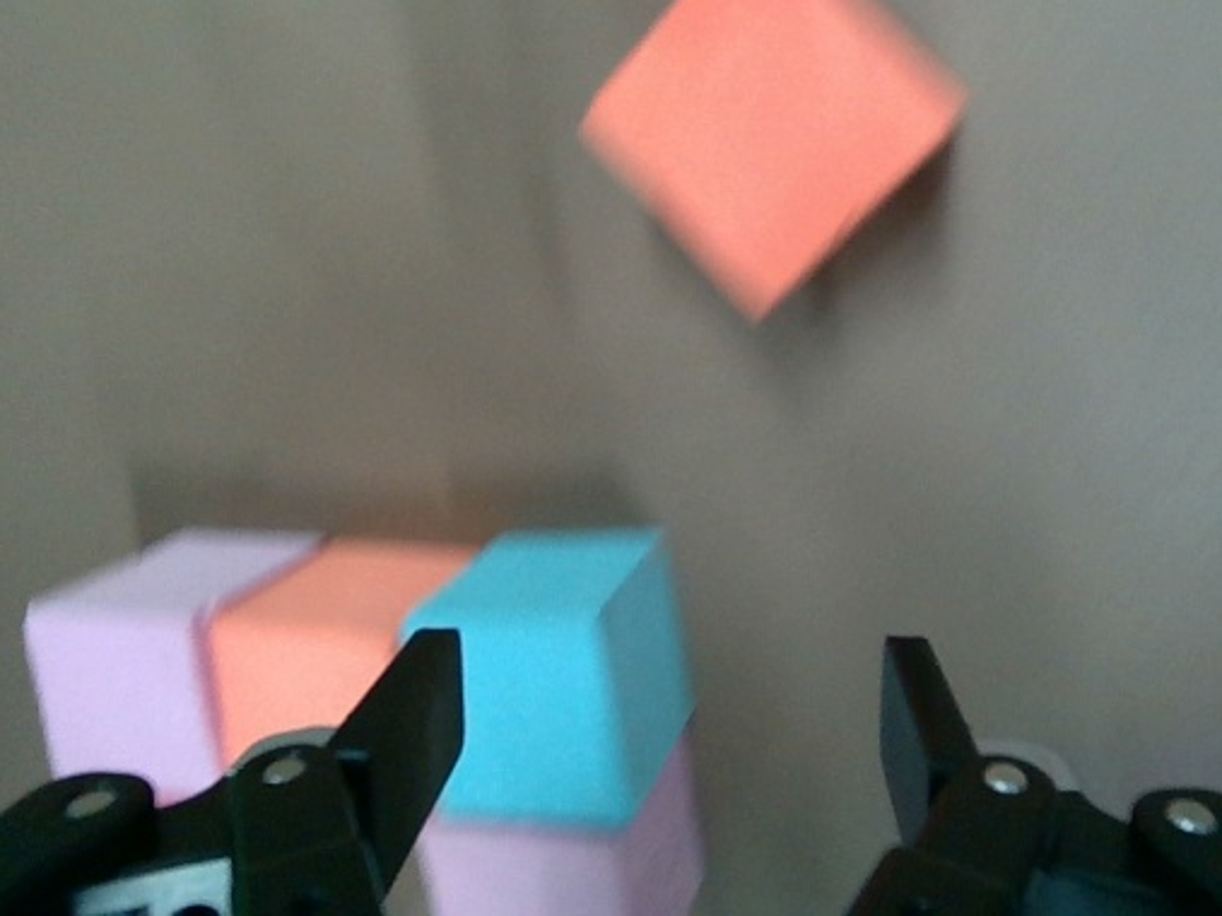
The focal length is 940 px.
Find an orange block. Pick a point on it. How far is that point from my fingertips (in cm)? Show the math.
Where the fingertips would meet: at (672, 701), depth ≈ 16.4 cm
Orange block: at (779, 102), depth ≈ 20.1 cm
Forward = object depth - fingertip depth = 20.1 - 16.4 = 3.7 cm
Right of the fingertips ≈ 2.1 cm
Down from the fingertips ≈ -11.5 cm
Distance = sqrt(forward^2 + right^2 + down^2) = sqrt(3.7^2 + 2.1^2 + (-11.5)^2) = 12.3 cm
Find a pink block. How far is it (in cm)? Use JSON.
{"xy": [485, 868], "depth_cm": 26.1}
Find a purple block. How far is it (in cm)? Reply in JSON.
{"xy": [114, 639], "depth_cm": 27.8}
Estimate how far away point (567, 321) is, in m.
0.289
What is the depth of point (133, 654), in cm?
27.8
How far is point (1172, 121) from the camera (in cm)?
23.6
